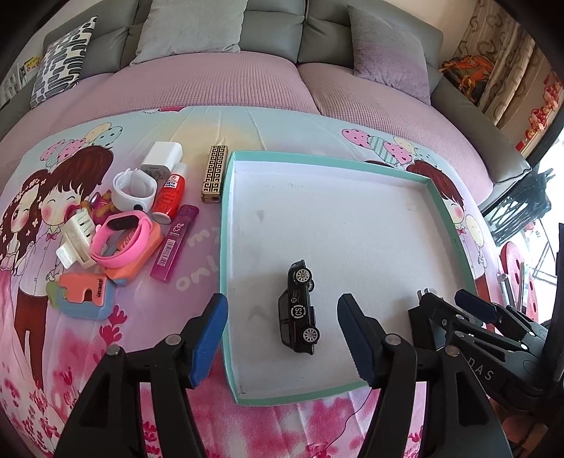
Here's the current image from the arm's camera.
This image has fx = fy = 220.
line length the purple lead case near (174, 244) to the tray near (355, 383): 7.7 inches
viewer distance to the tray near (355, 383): 5.4 inches
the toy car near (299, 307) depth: 5.8 inches
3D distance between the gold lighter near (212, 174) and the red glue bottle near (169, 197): 2.1 inches
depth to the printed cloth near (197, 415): 4.7 inches
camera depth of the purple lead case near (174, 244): 7.1 inches
